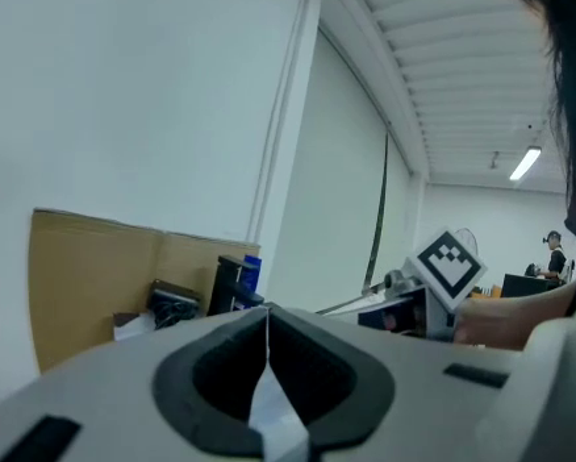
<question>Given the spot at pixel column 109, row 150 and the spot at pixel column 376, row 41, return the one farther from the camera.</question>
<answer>The spot at pixel column 376, row 41</answer>
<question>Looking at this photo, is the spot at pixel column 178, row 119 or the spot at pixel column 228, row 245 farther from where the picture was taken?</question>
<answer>The spot at pixel column 228, row 245</answer>
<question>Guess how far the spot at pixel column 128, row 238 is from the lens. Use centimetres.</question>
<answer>36 cm</answer>
